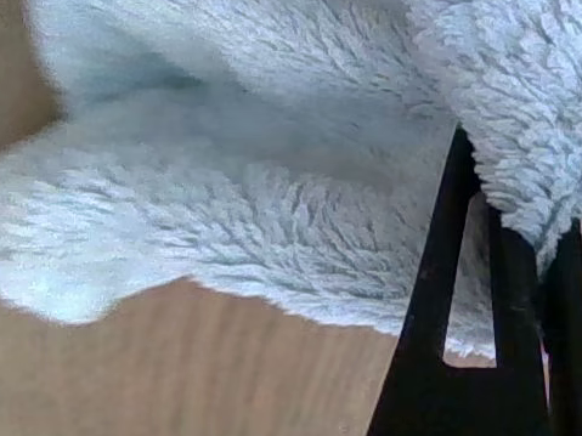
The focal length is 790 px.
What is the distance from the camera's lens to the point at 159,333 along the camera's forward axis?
285mm

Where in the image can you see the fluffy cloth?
(309, 117)

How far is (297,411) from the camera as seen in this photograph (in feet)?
0.986

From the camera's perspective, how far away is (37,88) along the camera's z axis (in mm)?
244

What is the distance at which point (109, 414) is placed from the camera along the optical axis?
292 millimetres

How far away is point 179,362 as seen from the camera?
11.42 inches

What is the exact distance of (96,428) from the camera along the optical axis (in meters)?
0.293

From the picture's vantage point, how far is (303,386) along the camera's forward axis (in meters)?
0.297

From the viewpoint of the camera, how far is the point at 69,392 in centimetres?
28.6
